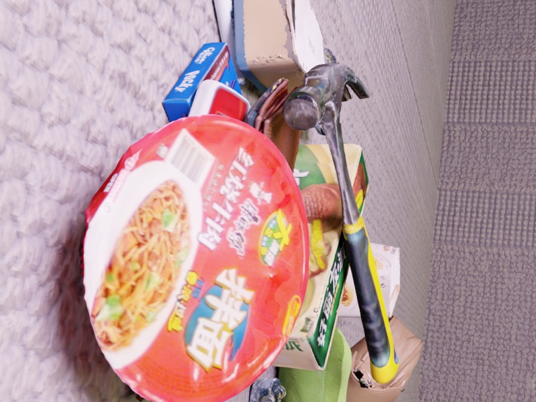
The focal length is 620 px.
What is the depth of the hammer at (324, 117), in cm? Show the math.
Edges: (300, 85), (397, 371)
Actual size across the view ≈ 27.8 cm
Size in the image = √((397 - 300)² + (371 - 85)²) = 302 px
Distance = focal length · actual size / size in the image = 620 · 27.8 / 302 = 57.1 cm
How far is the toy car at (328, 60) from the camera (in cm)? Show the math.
Edges: (330, 49), (322, 134)
Actual size across the view ≈ 10.5 cm
Size in the image = √((330 - 322)² + (134 - 49)²) = 85 px
Distance = focal length · actual size / size in the image = 620 · 10.5 / 85 = 76.6 cm
